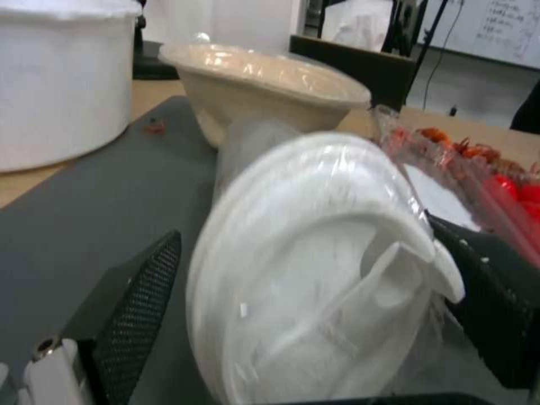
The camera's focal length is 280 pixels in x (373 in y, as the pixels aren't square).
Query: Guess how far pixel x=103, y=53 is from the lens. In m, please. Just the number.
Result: 0.221
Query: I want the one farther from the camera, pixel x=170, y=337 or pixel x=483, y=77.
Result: pixel x=483, y=77
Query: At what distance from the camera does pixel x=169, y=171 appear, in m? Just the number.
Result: 0.245
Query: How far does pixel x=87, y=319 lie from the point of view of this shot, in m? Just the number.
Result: 0.073
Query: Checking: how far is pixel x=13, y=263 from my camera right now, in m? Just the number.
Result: 0.151
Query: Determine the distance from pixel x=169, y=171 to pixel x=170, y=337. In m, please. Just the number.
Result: 0.140
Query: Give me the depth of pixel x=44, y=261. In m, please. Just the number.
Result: 0.155
